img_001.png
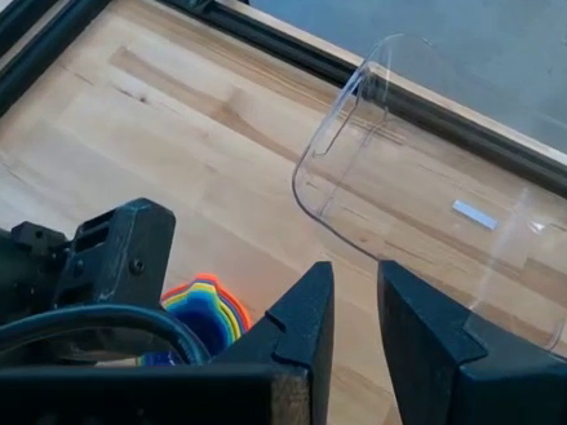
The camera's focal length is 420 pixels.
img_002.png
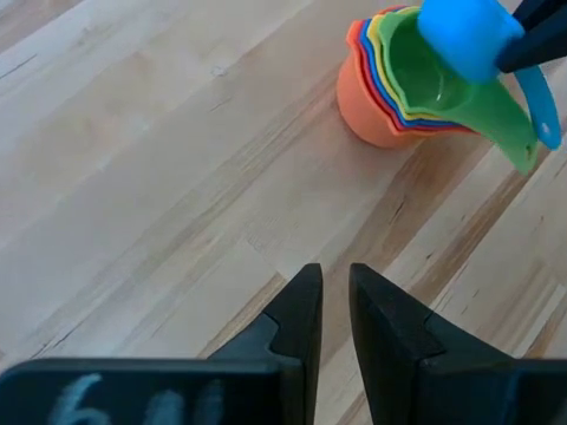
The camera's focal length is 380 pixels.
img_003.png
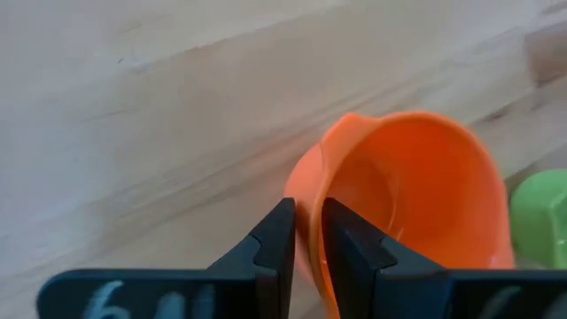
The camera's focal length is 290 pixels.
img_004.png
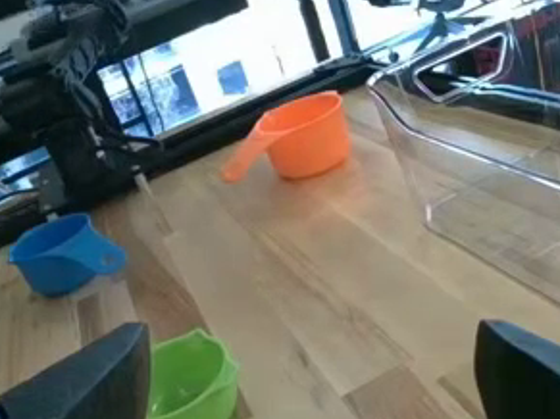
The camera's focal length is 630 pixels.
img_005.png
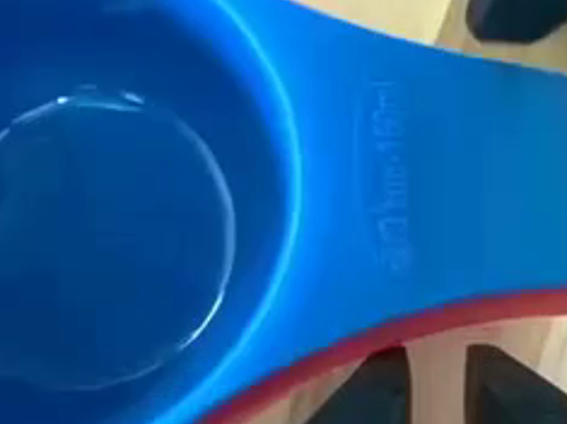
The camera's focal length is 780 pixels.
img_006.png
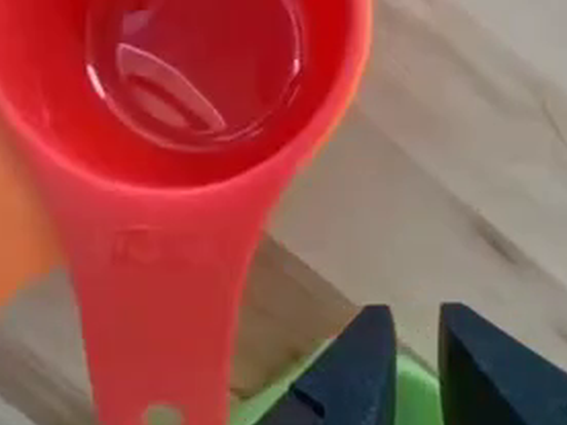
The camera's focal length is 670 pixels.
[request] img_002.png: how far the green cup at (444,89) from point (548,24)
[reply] 76 mm
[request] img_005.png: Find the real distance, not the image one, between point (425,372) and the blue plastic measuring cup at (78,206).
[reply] 74 mm
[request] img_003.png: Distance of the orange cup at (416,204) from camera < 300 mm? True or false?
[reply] true
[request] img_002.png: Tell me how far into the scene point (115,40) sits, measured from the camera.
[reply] 252 mm
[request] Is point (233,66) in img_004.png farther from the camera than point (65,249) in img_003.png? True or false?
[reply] true
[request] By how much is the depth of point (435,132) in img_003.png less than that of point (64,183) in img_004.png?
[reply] 588 mm
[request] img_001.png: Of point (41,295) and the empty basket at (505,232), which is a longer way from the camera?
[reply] the empty basket at (505,232)
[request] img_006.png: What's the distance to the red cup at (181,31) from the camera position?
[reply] 184 mm
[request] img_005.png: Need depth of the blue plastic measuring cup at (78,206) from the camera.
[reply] 138 mm
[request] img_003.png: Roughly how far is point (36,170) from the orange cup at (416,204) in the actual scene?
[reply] 170 mm
